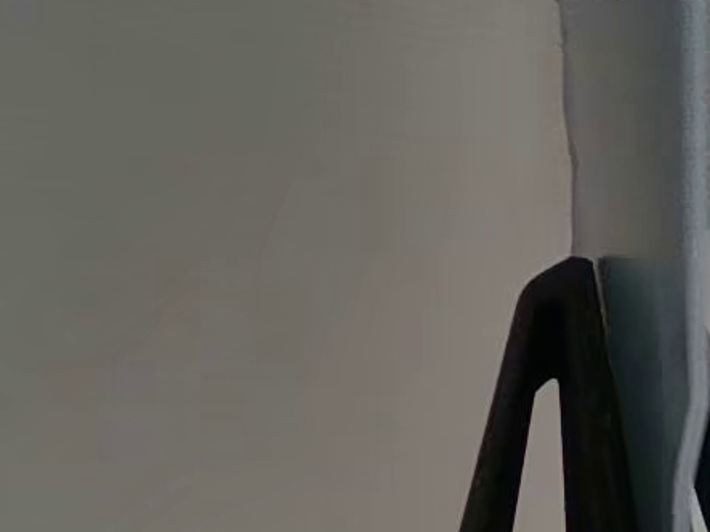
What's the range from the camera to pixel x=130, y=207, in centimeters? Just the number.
20.7
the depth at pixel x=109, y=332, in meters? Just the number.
0.229
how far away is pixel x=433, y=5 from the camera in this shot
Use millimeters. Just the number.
191
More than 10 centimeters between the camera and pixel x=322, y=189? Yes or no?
Yes
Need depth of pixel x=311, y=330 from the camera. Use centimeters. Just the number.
24.6
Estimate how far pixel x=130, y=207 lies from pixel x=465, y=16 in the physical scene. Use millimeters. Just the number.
72
